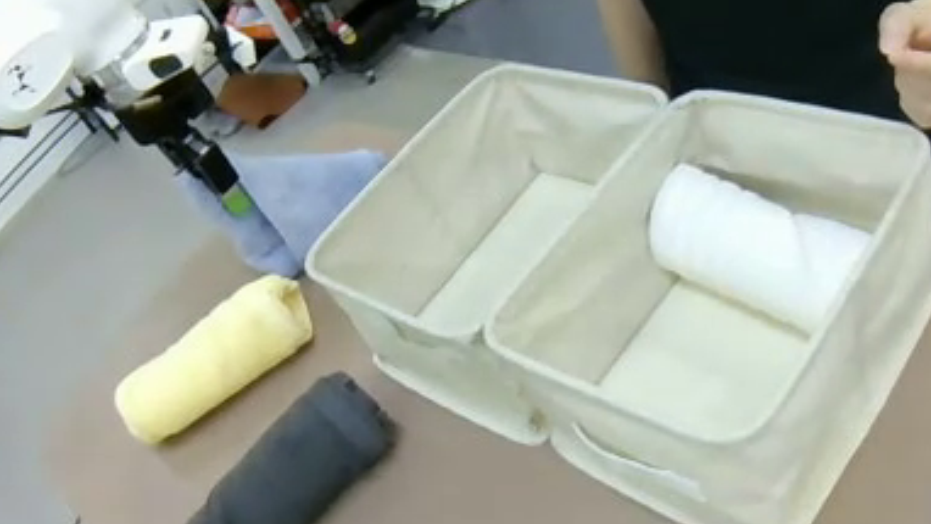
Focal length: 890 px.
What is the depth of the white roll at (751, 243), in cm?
69.3
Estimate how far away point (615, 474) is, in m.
0.62
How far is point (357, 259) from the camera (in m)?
0.76
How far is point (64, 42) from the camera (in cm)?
63.4
